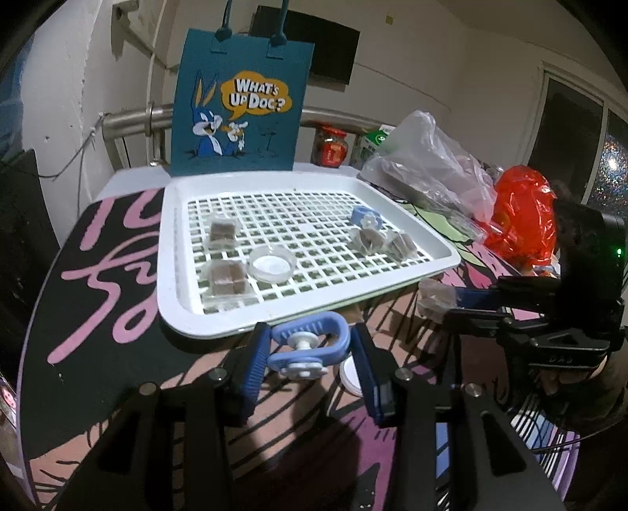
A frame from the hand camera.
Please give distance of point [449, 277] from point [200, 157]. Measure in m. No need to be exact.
Around 0.47 m.

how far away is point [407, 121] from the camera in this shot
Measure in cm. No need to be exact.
Around 42 cm.

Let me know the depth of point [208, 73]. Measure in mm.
Around 303 mm.

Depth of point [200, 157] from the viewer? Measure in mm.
Around 396 mm.

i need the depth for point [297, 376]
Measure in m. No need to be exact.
Around 0.11 m.

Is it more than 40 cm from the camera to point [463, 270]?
Nope.

